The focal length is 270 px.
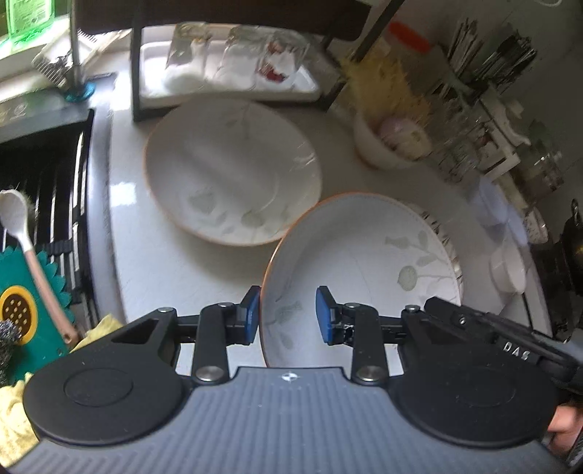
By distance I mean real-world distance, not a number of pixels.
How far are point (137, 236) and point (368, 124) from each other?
30.3cm

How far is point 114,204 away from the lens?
22.5cm

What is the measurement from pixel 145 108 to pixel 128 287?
205 mm

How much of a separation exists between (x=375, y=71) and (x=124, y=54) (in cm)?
38.4

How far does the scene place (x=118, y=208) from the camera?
226mm

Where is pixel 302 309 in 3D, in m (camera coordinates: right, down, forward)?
(0.007, 0.051, 0.170)

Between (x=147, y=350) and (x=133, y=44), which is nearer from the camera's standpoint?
(x=147, y=350)

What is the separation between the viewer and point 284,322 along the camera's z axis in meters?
0.157

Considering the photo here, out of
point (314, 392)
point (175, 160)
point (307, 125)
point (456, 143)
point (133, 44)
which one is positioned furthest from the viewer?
point (456, 143)

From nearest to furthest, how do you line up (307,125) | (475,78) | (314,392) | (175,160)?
1. (314,392)
2. (175,160)
3. (307,125)
4. (475,78)

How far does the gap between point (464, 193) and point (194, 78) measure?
0.561 meters

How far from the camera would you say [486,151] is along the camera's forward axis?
0.417 m

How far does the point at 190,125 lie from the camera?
0.272 meters

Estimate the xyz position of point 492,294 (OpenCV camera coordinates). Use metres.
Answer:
(0.385, 0.123, 0.411)

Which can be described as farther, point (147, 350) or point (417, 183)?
point (417, 183)

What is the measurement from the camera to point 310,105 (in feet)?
1.306

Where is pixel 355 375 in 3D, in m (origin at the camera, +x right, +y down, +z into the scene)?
(0.016, 0.036, 0.060)

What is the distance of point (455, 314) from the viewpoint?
0.176m

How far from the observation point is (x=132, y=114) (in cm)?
27.2

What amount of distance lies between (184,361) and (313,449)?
0.196 meters

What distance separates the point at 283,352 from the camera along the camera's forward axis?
0.149 meters

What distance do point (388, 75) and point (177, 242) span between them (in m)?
0.333

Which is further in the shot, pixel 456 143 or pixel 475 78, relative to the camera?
pixel 475 78
